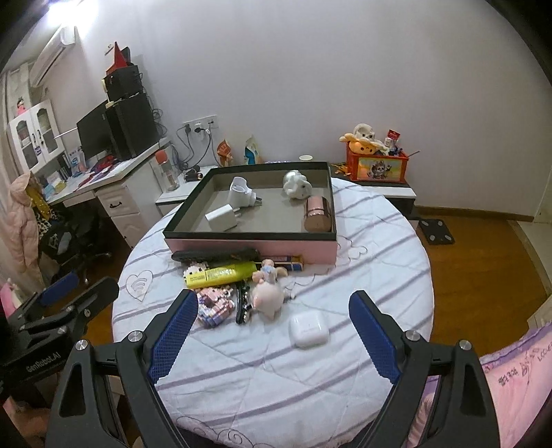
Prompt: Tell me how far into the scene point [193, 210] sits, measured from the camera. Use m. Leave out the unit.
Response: 0.421

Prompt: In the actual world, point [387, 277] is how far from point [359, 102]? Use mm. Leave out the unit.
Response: 1117

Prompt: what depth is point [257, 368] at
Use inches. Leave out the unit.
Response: 8.2

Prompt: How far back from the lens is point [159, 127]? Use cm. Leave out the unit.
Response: 118.3

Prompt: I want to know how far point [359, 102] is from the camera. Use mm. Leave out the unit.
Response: 959

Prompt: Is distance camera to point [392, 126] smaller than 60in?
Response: yes

